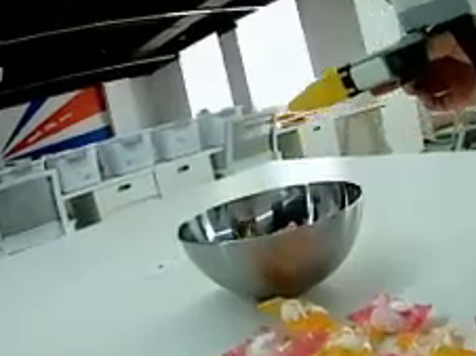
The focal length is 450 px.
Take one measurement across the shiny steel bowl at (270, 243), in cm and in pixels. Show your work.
True size: about 15.9 cm
Opposite edges: (190, 255), (357, 232)
Size in pixels = sqrt((357 - 190)^2 + (255 - 232)^2) = 169 px
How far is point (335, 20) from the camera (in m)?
4.345
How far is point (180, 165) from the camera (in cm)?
274.1
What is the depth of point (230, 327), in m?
0.418
